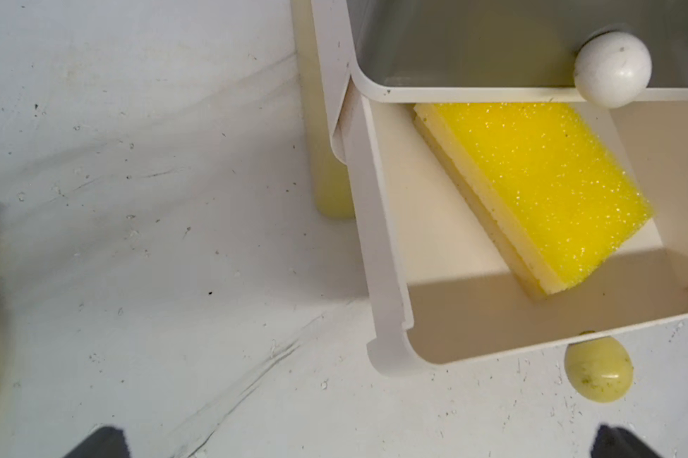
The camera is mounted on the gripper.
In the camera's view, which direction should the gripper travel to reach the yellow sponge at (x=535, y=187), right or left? right
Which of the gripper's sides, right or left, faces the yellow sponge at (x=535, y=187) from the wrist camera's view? right
